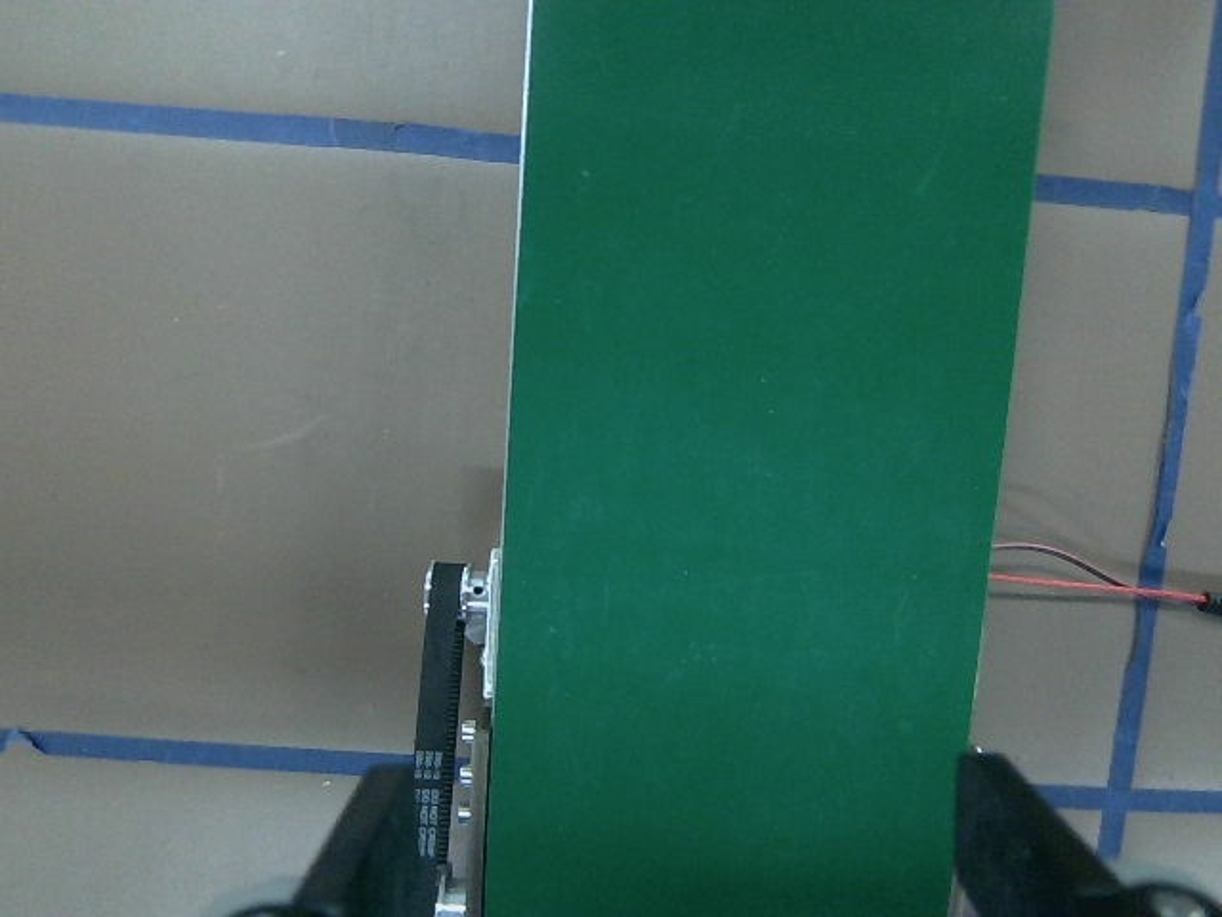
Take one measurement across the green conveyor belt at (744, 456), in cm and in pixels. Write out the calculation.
True span ≈ 14.5 cm
Edge pixels: (510, 444), (996, 470)
Span in the image = √((996 − 510)² + (470 − 444)²) = 487 px
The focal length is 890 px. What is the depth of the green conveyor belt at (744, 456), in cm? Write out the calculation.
Depth = focal length × true span ÷ span in the image = 890 × 14.5 ÷ 487 = 26.5 cm
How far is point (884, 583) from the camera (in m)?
0.270
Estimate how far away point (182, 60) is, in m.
0.315
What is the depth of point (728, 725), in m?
0.276
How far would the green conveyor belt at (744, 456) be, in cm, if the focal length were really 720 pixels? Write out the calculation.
Depth = focal length × true span ÷ span in the image = 720 × 14.5 ÷ 487 = 21.4 cm
